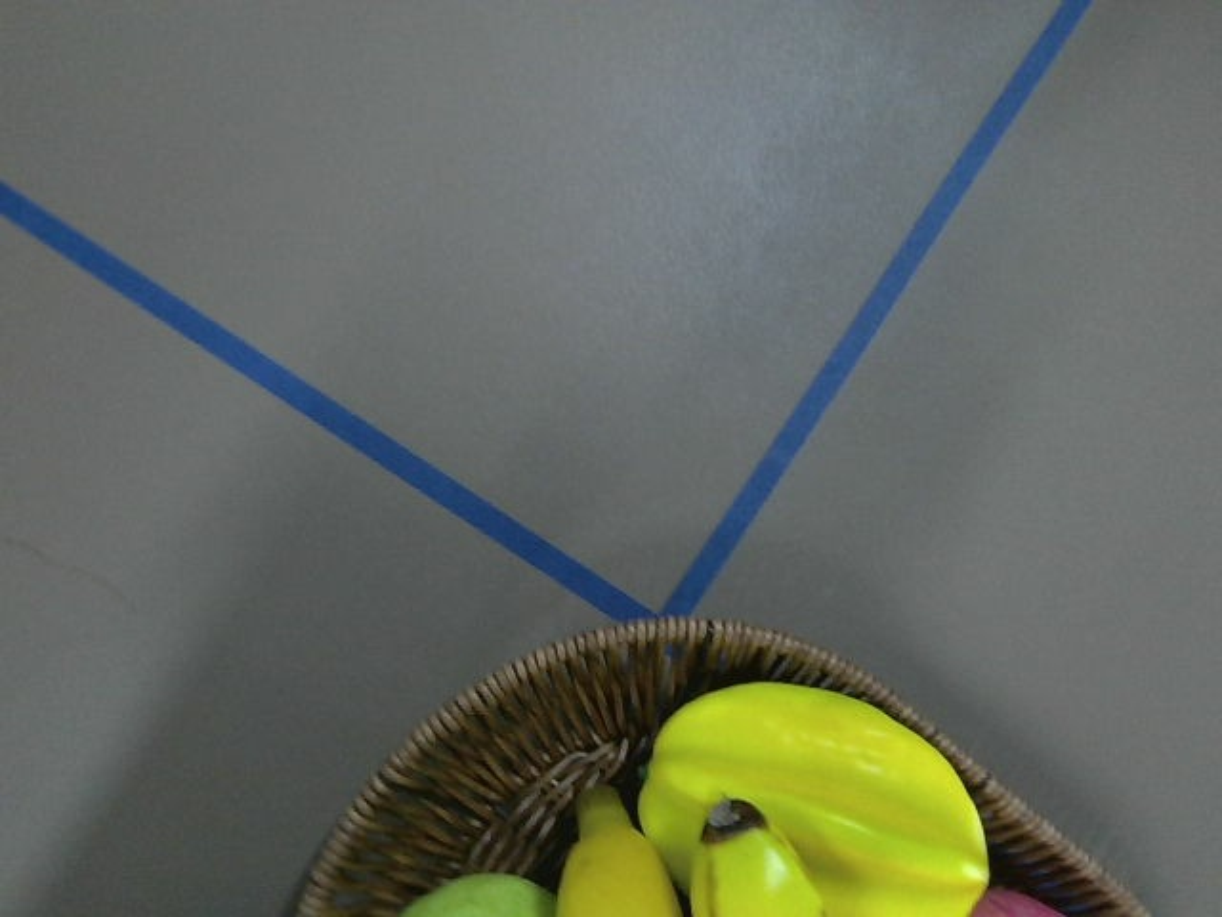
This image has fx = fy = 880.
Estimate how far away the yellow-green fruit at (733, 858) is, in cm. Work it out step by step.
Actual size ≈ 2.7 cm
Edges: (694, 858), (799, 858)
Size in pixels = 799 - 694 = 105 px
Depth = focal length × actual size / size in pixels = 880 × 2.7 / 105 = 22.6 cm
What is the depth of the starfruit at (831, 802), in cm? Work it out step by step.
Actual size ≈ 10.0 cm
Edges: (647, 768), (981, 830)
Size in pixels = √((981 - 647)² + (830 - 768)²) = 340 px
Depth = focal length × actual size / size in pixels = 880 × 10.0 / 340 = 25.9 cm
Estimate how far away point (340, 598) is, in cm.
30.7
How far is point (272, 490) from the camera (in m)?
0.307
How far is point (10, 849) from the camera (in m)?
0.288
